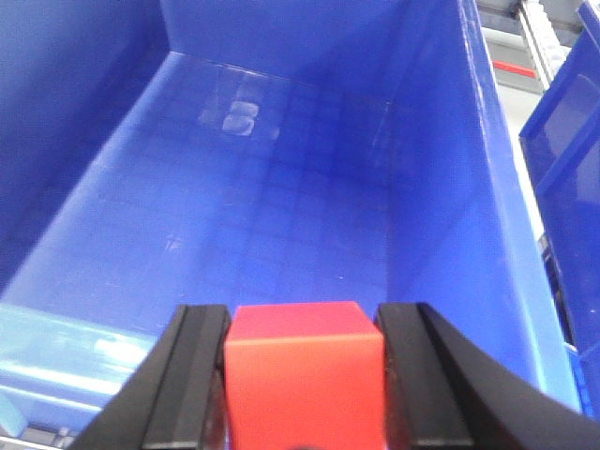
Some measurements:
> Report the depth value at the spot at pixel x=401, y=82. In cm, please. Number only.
55.4
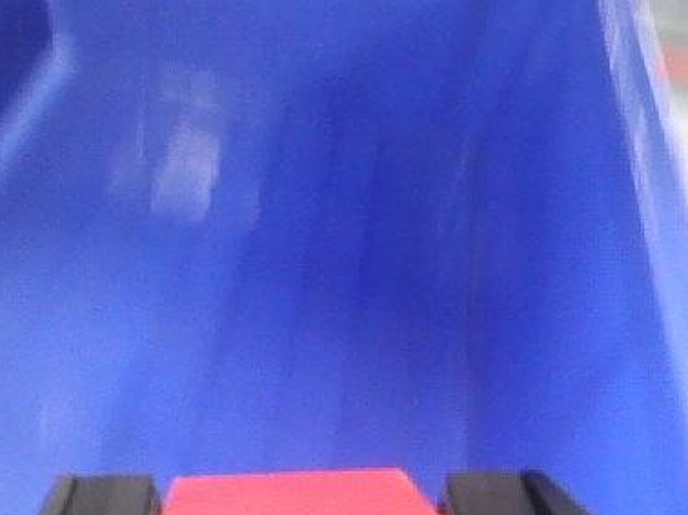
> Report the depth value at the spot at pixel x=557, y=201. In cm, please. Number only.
40.5
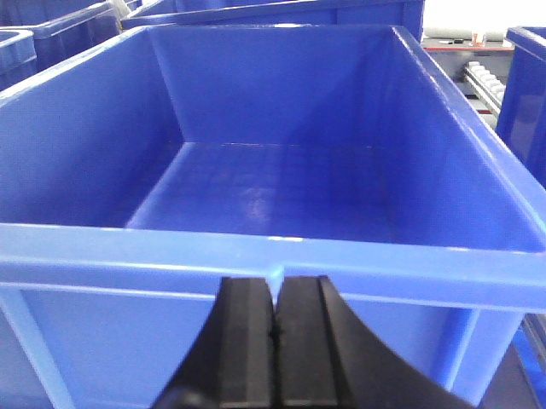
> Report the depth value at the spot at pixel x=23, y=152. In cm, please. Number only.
34.0
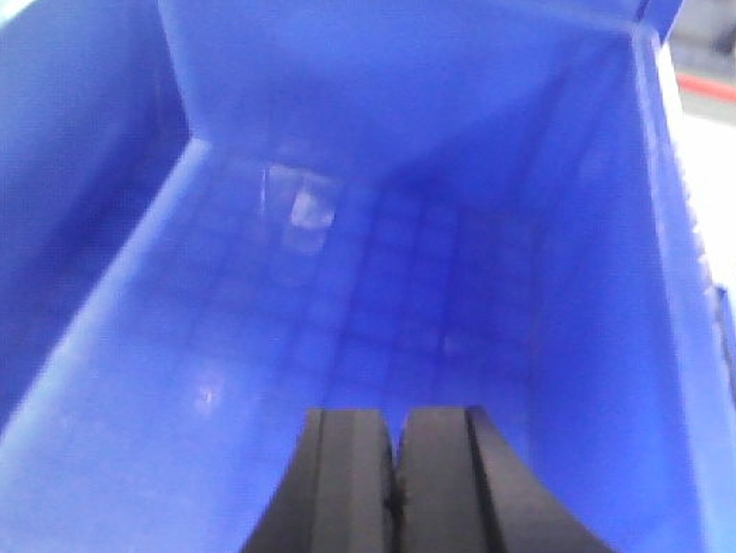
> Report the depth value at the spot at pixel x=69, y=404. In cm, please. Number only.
40.2
